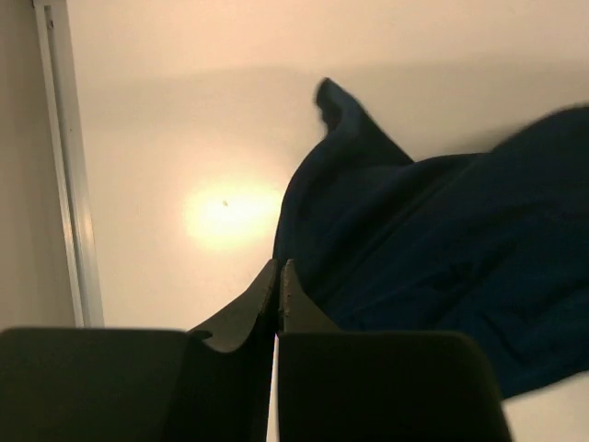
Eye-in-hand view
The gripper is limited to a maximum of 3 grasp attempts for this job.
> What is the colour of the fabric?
The fabric is dark blue.
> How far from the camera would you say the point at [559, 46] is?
14.9 inches
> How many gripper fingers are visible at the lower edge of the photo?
Two gripper fingers are visible.
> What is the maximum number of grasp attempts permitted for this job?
The maximum permitted is 3 grasp attempts.
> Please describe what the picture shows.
The picture shows a dark blue piece of fabric lying crumpled on a pale, glossy surface, with the dark fingers of a gripper in the foreground and a metallic strip on the left.
